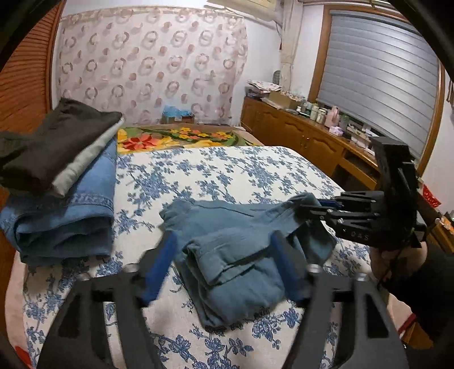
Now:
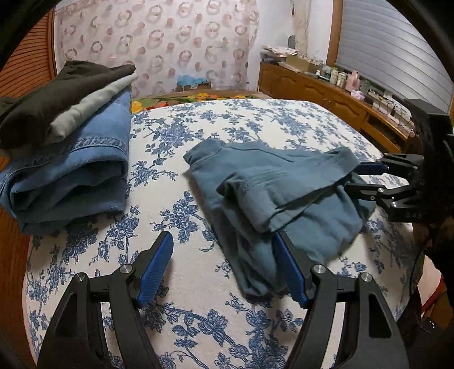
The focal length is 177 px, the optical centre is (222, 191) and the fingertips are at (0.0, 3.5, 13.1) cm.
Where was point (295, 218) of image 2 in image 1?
[245, 271]
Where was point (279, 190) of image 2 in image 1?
[229, 252]
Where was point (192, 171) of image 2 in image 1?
[165, 227]
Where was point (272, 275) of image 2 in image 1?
[224, 313]
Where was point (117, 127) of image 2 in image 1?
[105, 184]
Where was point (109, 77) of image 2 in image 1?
[97, 131]
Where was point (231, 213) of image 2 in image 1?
[192, 268]
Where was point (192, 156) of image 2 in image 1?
[166, 214]
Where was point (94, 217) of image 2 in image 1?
[86, 257]
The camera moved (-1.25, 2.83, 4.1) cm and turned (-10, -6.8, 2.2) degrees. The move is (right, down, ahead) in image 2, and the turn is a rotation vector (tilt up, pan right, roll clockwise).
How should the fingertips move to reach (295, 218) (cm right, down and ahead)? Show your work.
Same point in image 1: (245, 271)
Lens distortion: too large to triangulate
Estimated depth ≈ 12.1 cm
Right of the camera ≈ 5.4 cm
Down from the camera ≈ 2.0 cm
Offset = (right, down, depth) - fingertips = (5.4, 2.0, 12.1) - (0.0, 3.5, 13.1) = (5.4, -1.5, -1.0) cm
If I closed now, would that point be between the fingertips? no
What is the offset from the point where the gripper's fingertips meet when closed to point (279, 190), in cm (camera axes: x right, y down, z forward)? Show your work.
Same point in image 1: (229, 252)
Lens distortion: too large to triangulate
Estimated depth ≈ 11.5 cm
Right of the camera ≈ 3.9 cm
Down from the camera ≈ -0.1 cm
Offset = (right, down, depth) - fingertips = (3.9, -0.1, 11.5) - (0.0, 3.5, 13.1) = (3.9, -3.6, -1.6) cm
If I closed now, would that point be between the fingertips? no
